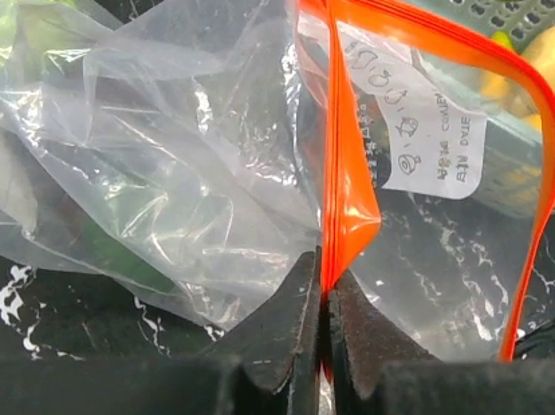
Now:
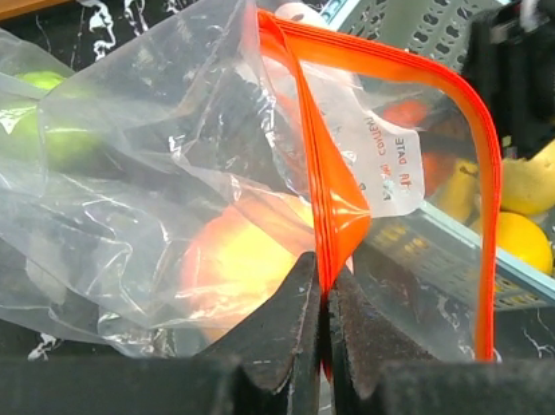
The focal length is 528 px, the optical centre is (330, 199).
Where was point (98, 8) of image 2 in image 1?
out of view
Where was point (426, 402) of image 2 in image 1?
on the gripper
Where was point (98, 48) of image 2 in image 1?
out of view
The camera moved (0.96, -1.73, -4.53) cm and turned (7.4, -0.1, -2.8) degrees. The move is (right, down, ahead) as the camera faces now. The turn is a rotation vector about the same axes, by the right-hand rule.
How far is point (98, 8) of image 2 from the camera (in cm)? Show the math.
In image 1: out of view, so can't triangulate
Depth by eye ≈ 52.8 cm
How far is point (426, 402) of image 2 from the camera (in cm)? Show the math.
In image 1: it moves with the camera, so can't triangulate
Depth by eye ≈ 3.2 cm
